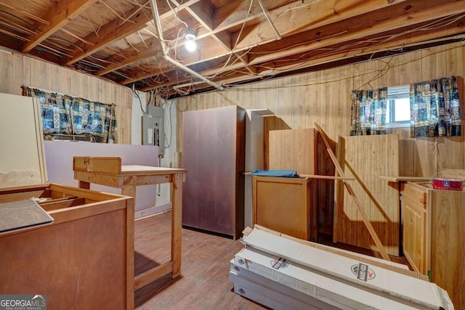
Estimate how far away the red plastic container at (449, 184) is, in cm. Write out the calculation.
Edge pixels: (431, 183), (463, 185)
True size ≈ 25.4 cm
Size in the image = √((463 − 431)² + (185 − 183)²) = 32 px
Focal length ≈ 200 px
Depth = focal length × true size / size in the image = 200 × 25.4 / 32 = 158.8 cm
